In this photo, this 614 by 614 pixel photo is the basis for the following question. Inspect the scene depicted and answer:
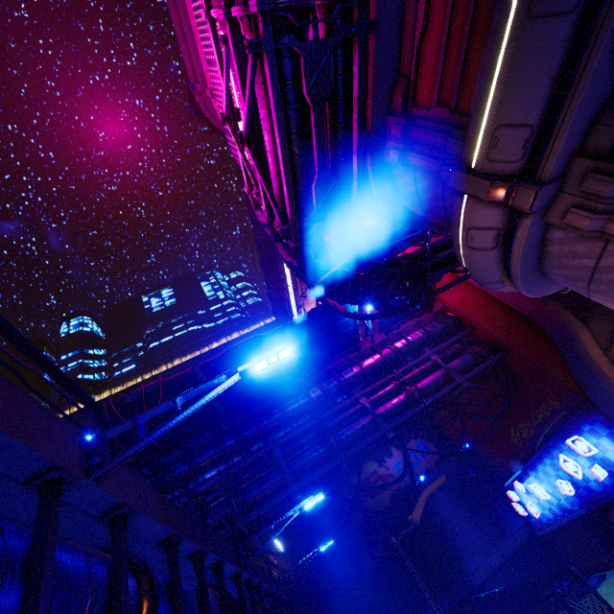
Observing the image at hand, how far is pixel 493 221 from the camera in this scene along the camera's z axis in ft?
20.3

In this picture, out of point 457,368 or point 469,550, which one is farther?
point 469,550

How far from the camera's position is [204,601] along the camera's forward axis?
642 centimetres

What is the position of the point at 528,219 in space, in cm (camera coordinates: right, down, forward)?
(412, -164, 572)

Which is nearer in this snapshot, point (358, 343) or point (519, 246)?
point (519, 246)

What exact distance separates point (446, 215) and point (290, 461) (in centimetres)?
1257

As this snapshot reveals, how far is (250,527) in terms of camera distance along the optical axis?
13.3m

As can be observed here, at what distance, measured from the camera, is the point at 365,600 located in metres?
19.3

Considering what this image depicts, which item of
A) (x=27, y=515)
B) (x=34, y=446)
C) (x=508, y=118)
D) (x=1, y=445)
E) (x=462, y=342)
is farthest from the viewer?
(x=462, y=342)

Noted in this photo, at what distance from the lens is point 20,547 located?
3.07m

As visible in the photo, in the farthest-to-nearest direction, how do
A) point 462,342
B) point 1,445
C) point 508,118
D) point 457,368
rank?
point 462,342 → point 457,368 → point 508,118 → point 1,445

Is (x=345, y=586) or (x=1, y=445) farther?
(x=345, y=586)

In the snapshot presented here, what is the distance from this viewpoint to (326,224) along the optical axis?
31.6ft

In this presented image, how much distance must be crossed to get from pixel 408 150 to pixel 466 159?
2.64 metres

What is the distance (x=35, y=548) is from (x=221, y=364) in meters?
10.8

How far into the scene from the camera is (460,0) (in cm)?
606

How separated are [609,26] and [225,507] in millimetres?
17128

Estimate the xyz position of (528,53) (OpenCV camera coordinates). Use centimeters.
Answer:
(322, -370, 448)

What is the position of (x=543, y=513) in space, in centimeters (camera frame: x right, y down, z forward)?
(1468, 1284, 1906)

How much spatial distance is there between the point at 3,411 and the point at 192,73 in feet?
82.1

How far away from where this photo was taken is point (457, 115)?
698cm

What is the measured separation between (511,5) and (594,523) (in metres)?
24.9

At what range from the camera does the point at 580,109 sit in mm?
4516
